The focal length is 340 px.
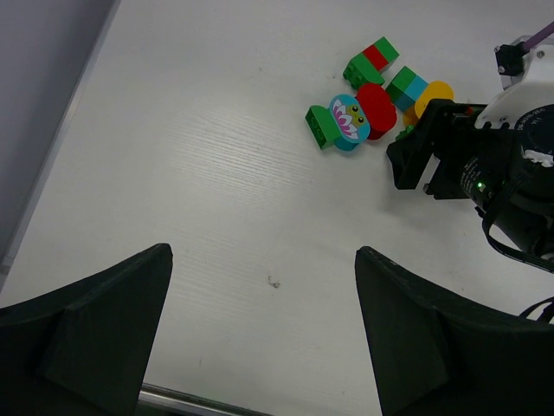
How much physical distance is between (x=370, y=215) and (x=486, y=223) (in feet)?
0.495

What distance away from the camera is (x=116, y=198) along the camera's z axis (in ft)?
1.272

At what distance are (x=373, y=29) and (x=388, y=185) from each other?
216mm

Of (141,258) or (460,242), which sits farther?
(460,242)

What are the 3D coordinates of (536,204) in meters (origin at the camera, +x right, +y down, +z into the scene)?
(0.188, -0.006, 0.240)

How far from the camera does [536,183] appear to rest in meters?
0.231

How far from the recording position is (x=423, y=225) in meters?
0.421

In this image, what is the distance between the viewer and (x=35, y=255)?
37.0 centimetres

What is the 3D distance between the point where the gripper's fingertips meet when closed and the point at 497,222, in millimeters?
235

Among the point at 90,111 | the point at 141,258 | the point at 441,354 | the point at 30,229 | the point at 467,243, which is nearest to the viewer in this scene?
the point at 441,354

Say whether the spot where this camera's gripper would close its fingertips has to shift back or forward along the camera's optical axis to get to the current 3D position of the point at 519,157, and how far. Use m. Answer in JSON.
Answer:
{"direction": "forward", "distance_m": 0.084}

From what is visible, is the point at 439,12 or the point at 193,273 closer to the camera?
the point at 193,273

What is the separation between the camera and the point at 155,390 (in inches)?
14.32

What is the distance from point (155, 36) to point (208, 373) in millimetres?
408

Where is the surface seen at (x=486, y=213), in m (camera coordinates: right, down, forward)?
(0.176, 0.000, 0.276)

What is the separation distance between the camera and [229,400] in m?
0.370

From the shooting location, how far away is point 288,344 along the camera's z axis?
0.385 m

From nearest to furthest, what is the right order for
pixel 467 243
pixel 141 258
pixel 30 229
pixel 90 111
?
pixel 141 258, pixel 30 229, pixel 90 111, pixel 467 243

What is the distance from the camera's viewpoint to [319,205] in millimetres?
411

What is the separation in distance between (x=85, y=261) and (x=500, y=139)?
43.2cm

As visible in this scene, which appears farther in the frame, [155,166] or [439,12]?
[439,12]

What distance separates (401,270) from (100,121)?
0.400 m

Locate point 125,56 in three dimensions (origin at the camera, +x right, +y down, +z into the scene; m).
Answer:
(-0.183, -0.193, 0.413)

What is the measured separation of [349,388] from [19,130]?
480 mm

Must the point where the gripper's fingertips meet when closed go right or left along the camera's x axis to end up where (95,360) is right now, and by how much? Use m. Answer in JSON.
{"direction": "left", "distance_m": 0.041}

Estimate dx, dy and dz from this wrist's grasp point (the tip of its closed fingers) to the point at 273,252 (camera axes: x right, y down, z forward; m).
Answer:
(0.006, 0.029, 0.248)

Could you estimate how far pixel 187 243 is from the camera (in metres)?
0.389
